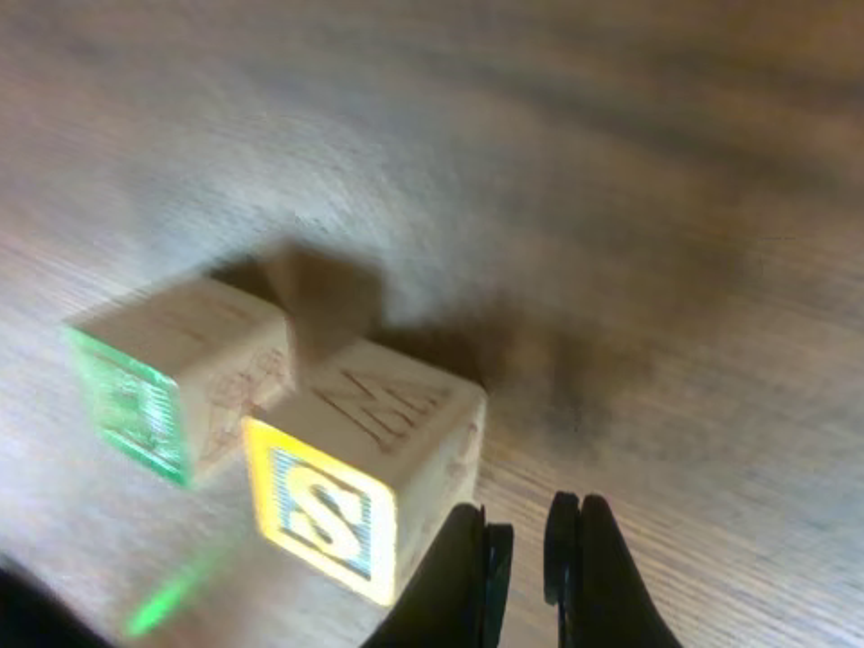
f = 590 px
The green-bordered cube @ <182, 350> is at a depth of 0.11 metres.
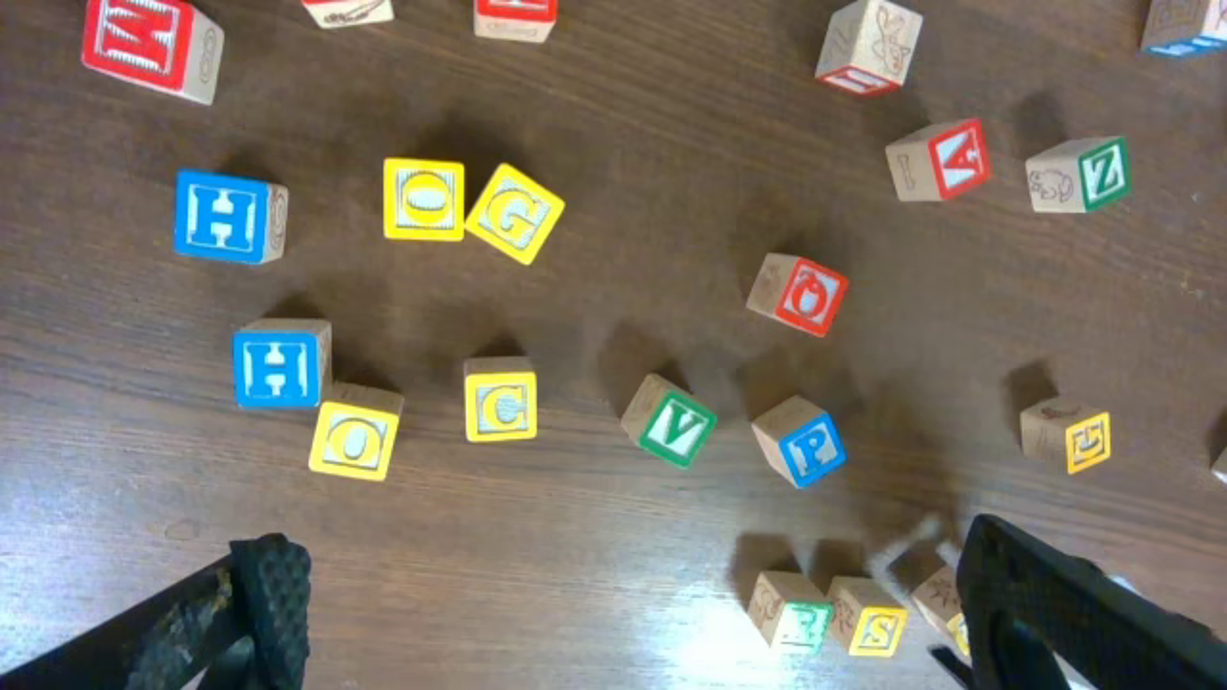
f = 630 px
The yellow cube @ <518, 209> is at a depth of 0.25 metres.
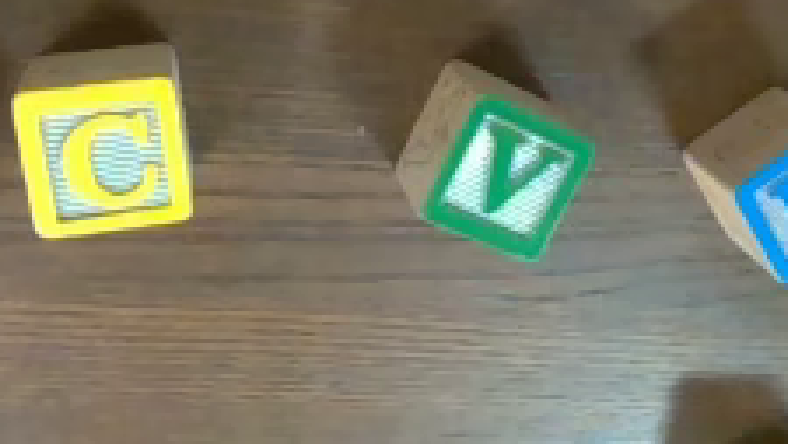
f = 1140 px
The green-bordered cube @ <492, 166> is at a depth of 0.24 metres.
